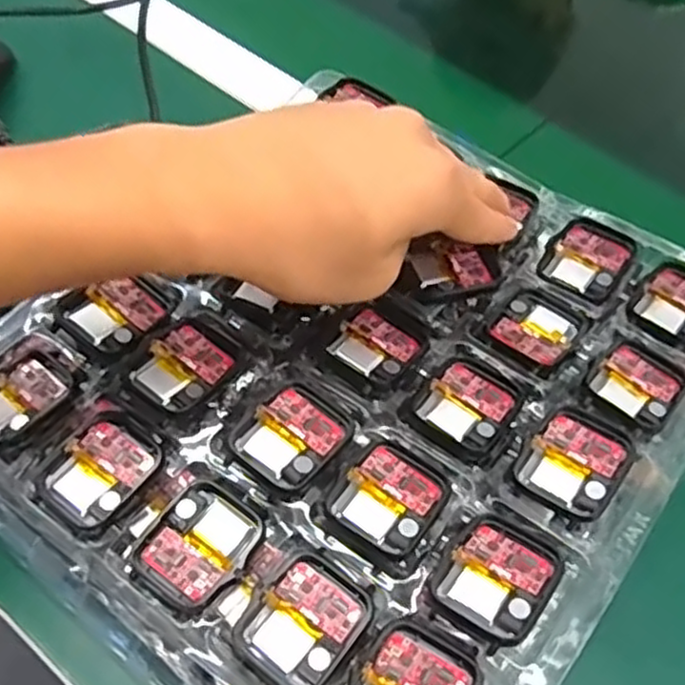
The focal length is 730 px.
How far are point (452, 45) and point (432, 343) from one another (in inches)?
39.27

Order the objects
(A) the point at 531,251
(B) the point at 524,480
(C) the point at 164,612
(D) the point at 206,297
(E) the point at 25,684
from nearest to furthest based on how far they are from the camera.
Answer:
1. (C) the point at 164,612
2. (B) the point at 524,480
3. (D) the point at 206,297
4. (A) the point at 531,251
5. (E) the point at 25,684

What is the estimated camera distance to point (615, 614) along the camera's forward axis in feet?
0.98

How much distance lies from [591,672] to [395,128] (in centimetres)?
23.2

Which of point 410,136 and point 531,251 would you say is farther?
point 531,251

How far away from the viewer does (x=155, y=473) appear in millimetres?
278

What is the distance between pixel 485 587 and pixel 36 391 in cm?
19.3

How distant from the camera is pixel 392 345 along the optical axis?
317mm

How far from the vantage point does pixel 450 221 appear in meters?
0.30

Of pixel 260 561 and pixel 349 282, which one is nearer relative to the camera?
pixel 260 561

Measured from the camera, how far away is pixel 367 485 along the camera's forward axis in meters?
0.27

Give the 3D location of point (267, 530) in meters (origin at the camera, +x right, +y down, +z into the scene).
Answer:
(-0.027, 0.068, 0.263)

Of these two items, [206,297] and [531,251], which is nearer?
[206,297]

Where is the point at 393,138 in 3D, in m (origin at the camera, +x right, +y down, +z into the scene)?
(0.019, -0.075, 0.283)

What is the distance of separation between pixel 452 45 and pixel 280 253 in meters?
1.04

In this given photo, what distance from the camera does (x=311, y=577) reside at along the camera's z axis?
254 millimetres

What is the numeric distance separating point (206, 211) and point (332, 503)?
4.39 inches

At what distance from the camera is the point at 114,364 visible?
303 millimetres

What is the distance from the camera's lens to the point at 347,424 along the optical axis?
0.946 feet

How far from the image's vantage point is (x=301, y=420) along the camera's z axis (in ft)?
0.94

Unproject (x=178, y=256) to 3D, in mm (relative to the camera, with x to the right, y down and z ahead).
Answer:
(-56, -29, 256)

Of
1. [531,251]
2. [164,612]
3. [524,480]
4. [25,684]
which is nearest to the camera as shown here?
[164,612]

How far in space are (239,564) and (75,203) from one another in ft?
0.44
